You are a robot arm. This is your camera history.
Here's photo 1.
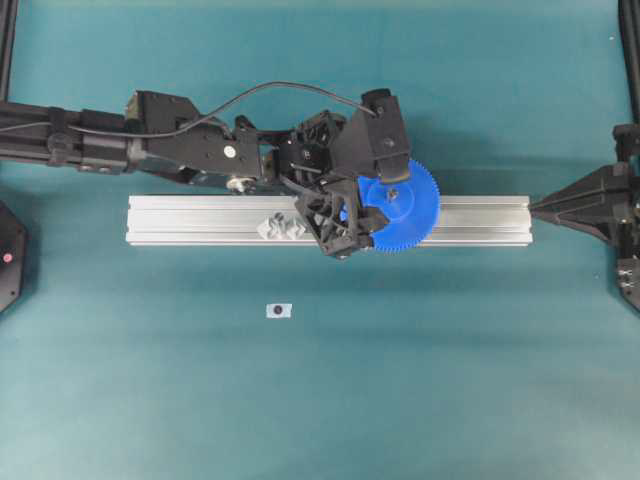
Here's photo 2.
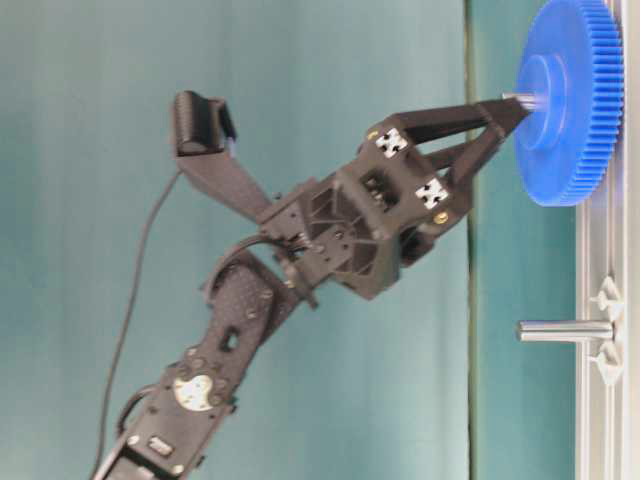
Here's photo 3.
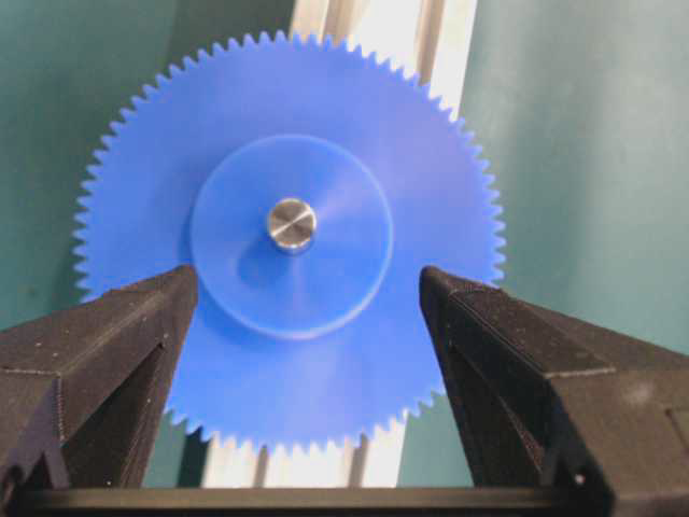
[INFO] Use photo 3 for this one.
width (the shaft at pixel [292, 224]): 0.010 m
